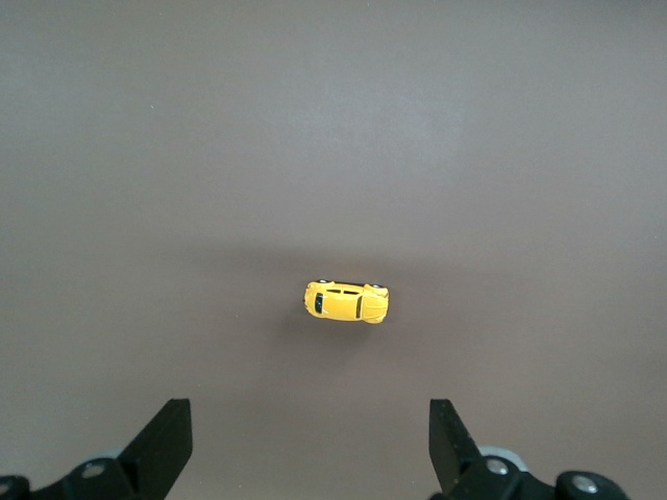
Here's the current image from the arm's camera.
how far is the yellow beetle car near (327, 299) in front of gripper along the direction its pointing 13.0 inches
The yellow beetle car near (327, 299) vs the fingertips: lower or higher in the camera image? Higher
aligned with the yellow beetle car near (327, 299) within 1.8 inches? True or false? True
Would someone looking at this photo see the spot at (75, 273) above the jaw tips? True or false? True
